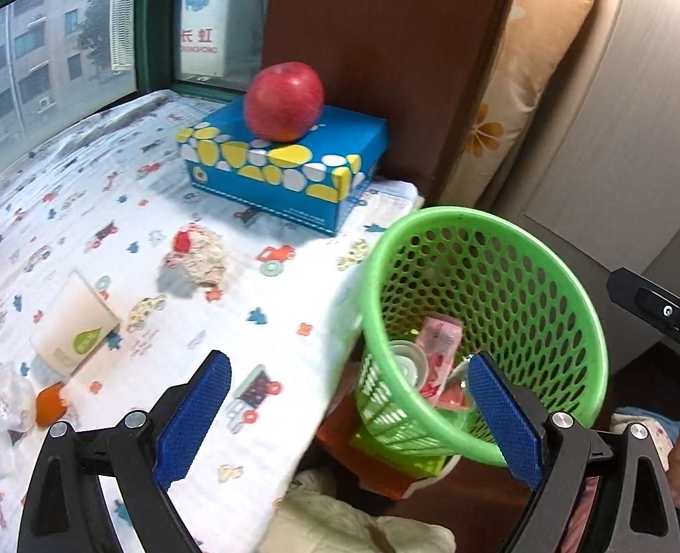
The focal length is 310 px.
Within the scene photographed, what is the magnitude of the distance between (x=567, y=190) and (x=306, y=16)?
1.881 ft

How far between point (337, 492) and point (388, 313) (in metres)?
0.473

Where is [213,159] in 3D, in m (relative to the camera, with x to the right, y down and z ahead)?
(-0.145, -0.132, 0.316)

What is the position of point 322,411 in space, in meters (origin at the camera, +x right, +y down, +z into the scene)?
(-0.014, 0.104, 0.225)

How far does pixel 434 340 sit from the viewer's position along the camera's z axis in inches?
16.03

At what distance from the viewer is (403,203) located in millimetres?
381

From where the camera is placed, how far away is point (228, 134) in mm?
313

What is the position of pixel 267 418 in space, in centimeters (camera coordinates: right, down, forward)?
(-5.6, 10.8, 21.5)

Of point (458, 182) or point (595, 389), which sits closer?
point (595, 389)

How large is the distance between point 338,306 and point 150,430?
22.6cm

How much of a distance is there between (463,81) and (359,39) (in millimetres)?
139

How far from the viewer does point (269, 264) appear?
0.310m

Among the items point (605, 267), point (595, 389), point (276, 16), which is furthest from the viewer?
point (605, 267)

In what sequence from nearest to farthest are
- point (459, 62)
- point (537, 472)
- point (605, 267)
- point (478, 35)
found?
point (537, 472) < point (478, 35) < point (459, 62) < point (605, 267)

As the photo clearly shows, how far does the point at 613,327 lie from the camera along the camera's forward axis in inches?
24.24

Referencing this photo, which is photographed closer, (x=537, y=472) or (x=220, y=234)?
(x=537, y=472)

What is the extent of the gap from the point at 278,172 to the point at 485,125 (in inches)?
20.44

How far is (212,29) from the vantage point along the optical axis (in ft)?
2.255

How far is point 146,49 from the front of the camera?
506mm

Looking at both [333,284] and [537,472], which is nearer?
[537,472]

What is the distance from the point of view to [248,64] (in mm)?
839

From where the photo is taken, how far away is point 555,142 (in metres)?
0.479

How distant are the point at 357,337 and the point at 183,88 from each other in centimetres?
76.4
